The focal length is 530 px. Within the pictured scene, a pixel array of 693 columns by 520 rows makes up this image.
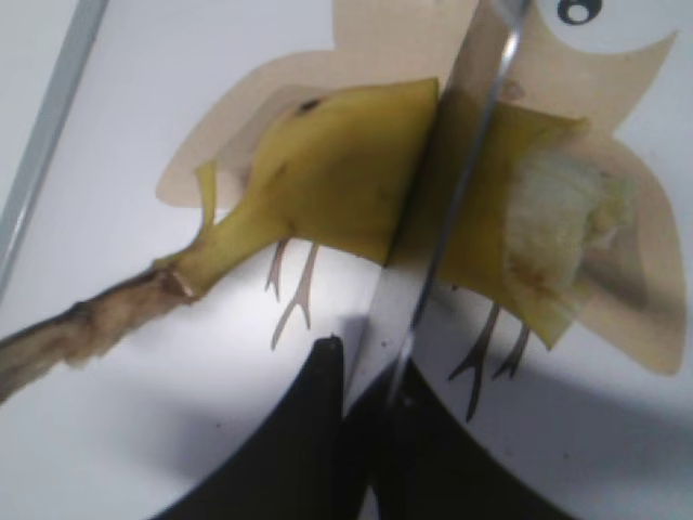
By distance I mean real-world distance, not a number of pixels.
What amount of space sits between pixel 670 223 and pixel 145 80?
12.4 centimetres

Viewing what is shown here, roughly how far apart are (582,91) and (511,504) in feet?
0.300

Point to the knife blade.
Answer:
(476, 140)

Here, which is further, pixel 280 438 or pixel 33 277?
pixel 33 277

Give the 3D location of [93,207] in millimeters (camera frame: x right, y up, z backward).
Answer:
(-60, 9, -126)

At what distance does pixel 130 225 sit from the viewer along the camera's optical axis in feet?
0.411

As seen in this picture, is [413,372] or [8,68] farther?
[8,68]

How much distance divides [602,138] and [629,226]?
0.021m

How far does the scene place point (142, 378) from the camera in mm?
125

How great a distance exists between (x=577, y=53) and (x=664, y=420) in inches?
3.32

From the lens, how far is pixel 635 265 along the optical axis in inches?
4.71

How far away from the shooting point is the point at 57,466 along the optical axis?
12.7 centimetres

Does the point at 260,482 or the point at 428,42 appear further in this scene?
the point at 428,42

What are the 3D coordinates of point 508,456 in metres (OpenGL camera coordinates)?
(0.036, -0.049, -0.123)

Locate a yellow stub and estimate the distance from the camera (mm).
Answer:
(335, 179), 116 mm

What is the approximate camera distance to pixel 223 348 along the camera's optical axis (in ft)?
0.408

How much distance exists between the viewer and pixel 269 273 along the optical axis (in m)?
0.125

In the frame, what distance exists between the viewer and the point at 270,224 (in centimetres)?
11.8

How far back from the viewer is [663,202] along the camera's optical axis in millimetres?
119
